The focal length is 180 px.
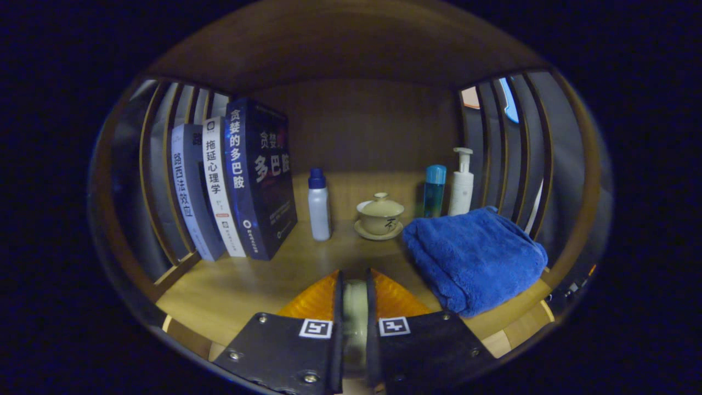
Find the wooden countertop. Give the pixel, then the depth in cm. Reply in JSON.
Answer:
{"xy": [236, 285], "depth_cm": 17.6}

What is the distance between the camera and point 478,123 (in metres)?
0.288

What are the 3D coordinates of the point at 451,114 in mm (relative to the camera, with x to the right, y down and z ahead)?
(226, -244, 327)

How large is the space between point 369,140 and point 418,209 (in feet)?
0.698

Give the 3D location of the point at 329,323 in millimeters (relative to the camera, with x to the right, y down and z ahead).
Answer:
(-12, 61, 63)

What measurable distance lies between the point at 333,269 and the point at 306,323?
0.174 metres

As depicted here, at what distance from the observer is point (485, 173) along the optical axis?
277mm

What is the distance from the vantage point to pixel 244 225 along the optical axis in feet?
0.713

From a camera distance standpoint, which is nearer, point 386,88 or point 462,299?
point 462,299

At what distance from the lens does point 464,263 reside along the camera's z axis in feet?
0.478

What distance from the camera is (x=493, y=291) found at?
0.349 feet

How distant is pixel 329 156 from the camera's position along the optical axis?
1.158 ft

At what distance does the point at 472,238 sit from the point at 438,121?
1.004 feet

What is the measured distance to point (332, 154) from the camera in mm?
352

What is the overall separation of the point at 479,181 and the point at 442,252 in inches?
9.27

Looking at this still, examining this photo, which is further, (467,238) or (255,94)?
(255,94)

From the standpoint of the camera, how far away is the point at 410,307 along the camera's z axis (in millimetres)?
78

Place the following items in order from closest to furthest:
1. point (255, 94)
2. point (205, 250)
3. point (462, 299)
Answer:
point (462, 299) → point (205, 250) → point (255, 94)
